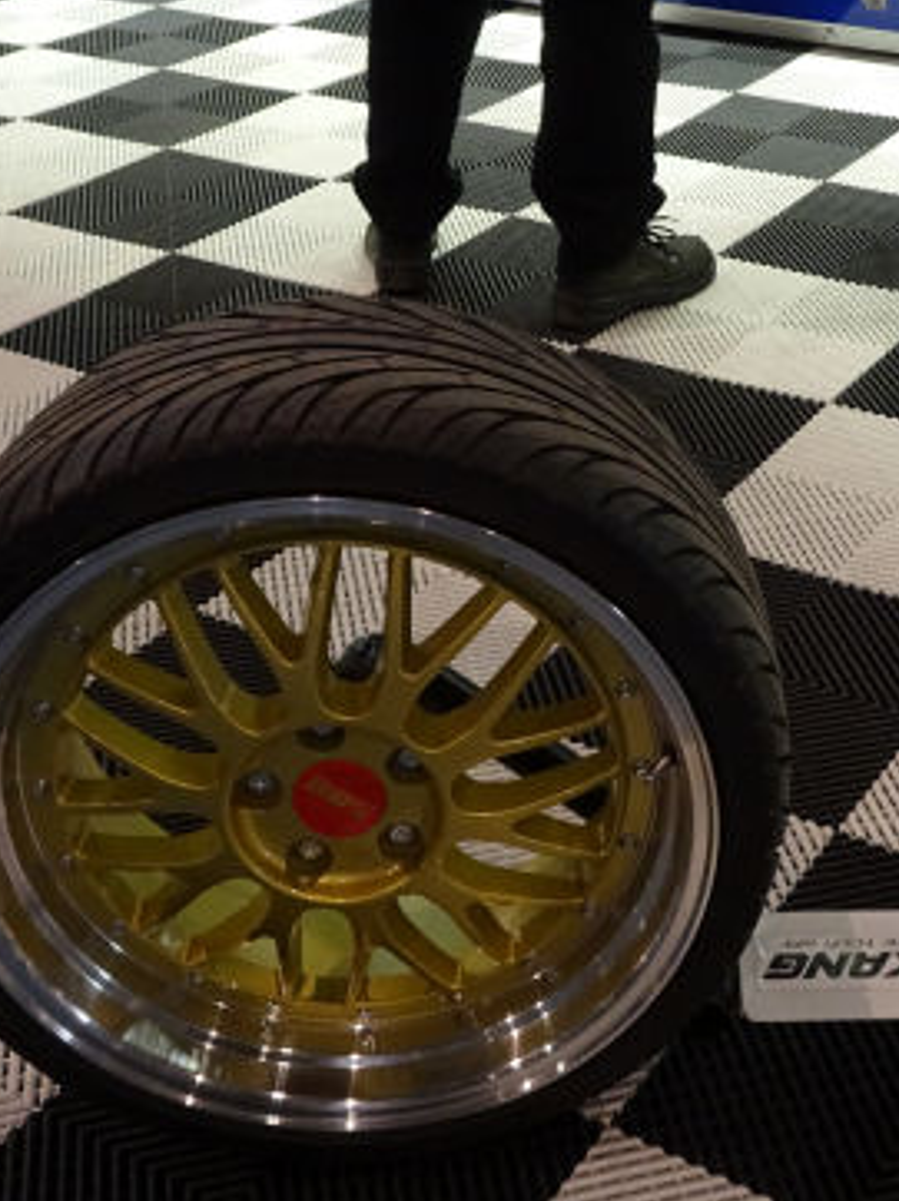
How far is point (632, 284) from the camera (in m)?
2.77
